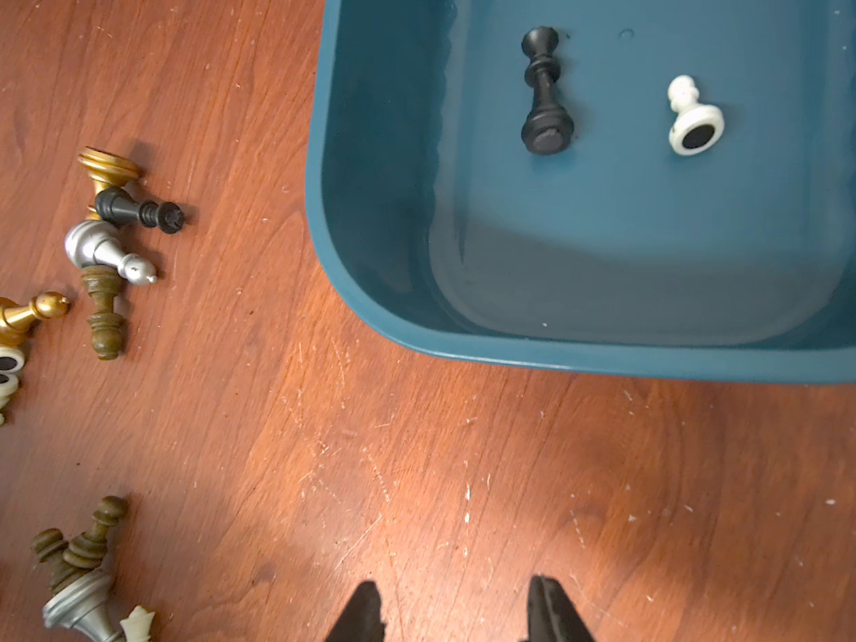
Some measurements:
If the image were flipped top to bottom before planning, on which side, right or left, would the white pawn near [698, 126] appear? right
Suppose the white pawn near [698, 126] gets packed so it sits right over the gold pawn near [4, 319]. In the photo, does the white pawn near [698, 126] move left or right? left
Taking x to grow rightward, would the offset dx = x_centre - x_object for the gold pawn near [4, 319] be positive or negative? positive
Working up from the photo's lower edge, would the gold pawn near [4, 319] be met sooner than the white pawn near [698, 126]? yes
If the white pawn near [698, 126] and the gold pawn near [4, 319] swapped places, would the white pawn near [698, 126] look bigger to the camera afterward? no
